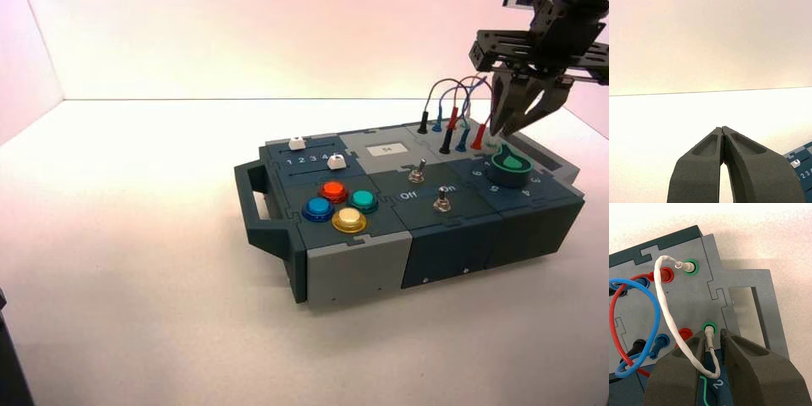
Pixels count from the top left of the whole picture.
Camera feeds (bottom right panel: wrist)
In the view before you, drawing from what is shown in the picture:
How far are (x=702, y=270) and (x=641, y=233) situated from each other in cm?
13.3

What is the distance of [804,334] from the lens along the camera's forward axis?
0.806ft

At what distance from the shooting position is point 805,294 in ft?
0.771

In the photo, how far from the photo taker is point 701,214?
0.732 feet

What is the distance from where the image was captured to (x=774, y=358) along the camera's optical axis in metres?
0.071

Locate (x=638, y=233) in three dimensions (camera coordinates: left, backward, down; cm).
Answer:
(9.5, -23.2, -9.4)

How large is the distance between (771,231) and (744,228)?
3.3 cm

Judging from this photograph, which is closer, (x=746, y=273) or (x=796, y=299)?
(x=746, y=273)

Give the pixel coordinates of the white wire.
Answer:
(664, 309)

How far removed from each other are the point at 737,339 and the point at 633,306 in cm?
10.6

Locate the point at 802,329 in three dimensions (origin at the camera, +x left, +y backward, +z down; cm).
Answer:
(-12.3, -24.4, 3.3)

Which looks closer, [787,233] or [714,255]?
[714,255]

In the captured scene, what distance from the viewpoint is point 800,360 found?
0.254 meters

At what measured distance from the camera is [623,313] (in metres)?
0.163

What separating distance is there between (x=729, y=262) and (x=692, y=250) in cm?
9.4

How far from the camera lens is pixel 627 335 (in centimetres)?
16.6

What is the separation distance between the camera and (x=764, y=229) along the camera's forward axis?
0.730 feet

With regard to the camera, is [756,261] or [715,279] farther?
[756,261]
